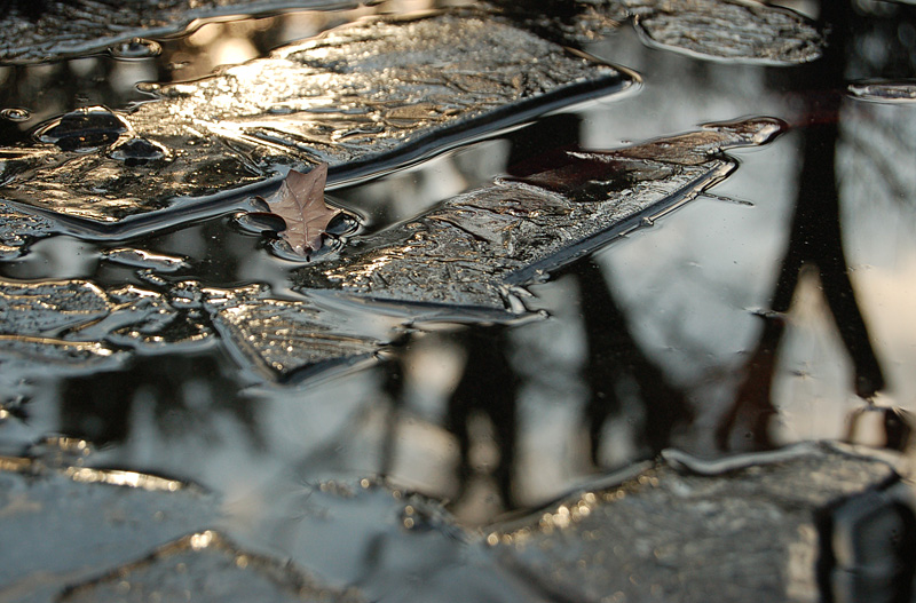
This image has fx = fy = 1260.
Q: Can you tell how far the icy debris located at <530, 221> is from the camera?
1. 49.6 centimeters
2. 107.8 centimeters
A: 2
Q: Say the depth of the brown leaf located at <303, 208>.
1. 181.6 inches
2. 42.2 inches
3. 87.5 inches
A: 2
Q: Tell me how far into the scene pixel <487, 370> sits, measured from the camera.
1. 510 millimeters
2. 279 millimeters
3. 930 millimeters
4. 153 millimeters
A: 3
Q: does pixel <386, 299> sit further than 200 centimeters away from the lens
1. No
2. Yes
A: 1
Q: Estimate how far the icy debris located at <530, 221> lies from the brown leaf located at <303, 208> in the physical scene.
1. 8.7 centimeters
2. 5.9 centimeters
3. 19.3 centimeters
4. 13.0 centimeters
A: 3
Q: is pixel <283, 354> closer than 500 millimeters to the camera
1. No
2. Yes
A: 1
